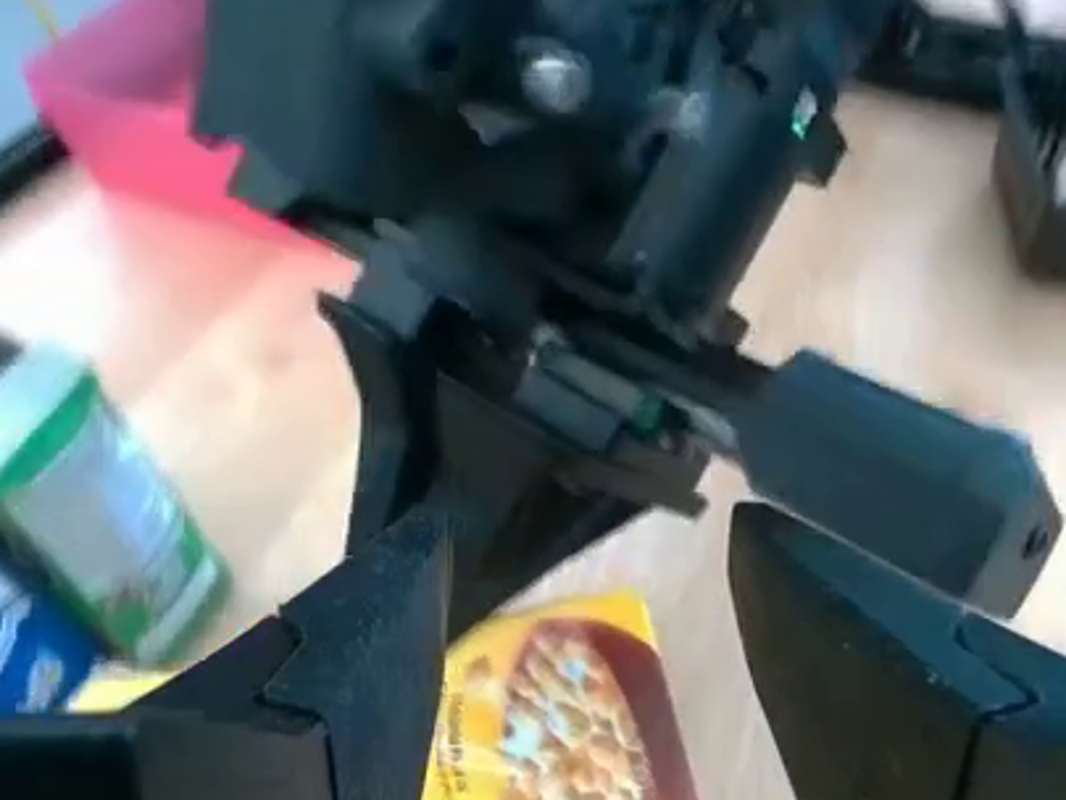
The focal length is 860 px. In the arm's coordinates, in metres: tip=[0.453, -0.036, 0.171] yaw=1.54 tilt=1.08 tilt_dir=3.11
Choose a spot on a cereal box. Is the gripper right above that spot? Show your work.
Cereal box: at (556, 775)
Where the gripper would land: (558, 729)
Gap right in the image: about -0.001 m
Gap up in the image: about -0.007 m
Image right, in the arm's axes = (cos(yaw), sin(yaw)) = (cos(1.54), sin(1.54)) = (0.031, 1.000)
Image up, in the arm's axes = (-sin(yaw), cos(yaw)) = (-1.000, 0.031)
Move = gap right * image right + gap up * image up = -0.001 * (0.031, 1.000) + (-0.007) * (-1.000, 0.031) = (0.007, -0.001) m
New position = tip + move = (0.453, -0.036) + (0.007, -0.001) = (0.460, -0.037) m
Distance to move = sqrt(0.007^2 + (-0.001)^2) = 0.007 m
Lined up (within 0.02 m)? 0.007 < 0.02, so yes
